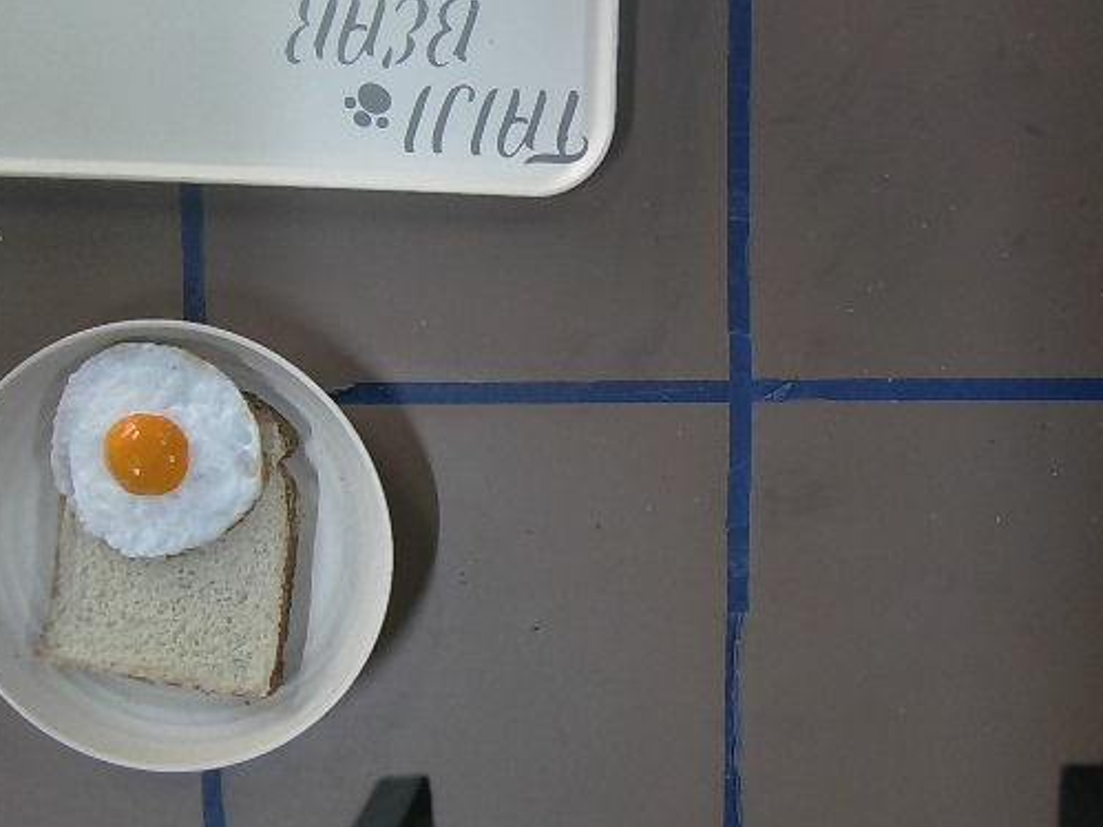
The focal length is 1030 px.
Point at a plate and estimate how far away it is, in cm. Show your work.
Location: (116, 719)
Edge pixels: (172, 321), (172, 770)
Span in pixels = 770 − 321 = 449 px
True span ≈ 19.7 cm
Distance from the camera = focal length × true span ÷ span in pixels = 1030 × 19.7 ÷ 449 = 45.2 cm
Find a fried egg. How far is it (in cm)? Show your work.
Location: (155, 438)
Edge pixels: (156, 343), (156, 556)
Span in pixels = 556 − 343 = 213 px
True span ≈ 9.1 cm
Distance from the camera = focal length × true span ÷ span in pixels = 1030 × 9.1 ÷ 213 = 44.0 cm
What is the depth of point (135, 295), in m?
0.458
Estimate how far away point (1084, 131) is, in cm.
44.8
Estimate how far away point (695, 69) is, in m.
0.447
